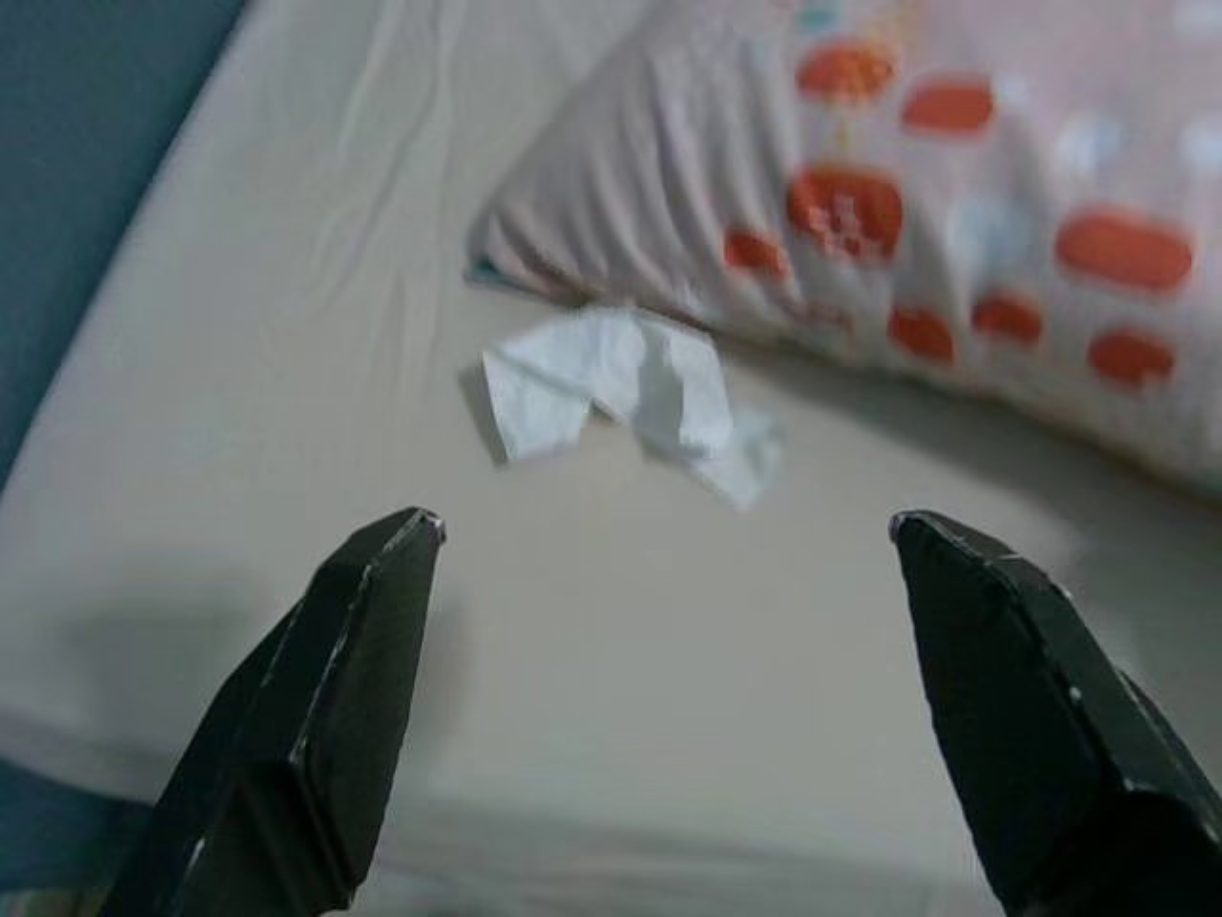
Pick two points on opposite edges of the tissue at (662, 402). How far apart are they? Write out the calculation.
Physical size ≈ 13.2 cm
Endpoints: (481, 367), (769, 424)
Apparent size = √((769 − 481)² + (424 − 367)²) = 294 px
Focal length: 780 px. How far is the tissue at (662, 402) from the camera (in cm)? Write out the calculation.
Depth = focal length × physical size / apparent size = 780 × 13.2 / 294 = 35.0 cm
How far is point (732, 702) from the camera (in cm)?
29.9
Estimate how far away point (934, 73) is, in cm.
28.3
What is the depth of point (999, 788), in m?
0.080
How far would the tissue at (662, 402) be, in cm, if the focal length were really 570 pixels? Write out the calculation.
Depth = focal length × physical size / apparent size = 570 × 13.2 / 294 = 25.6 cm
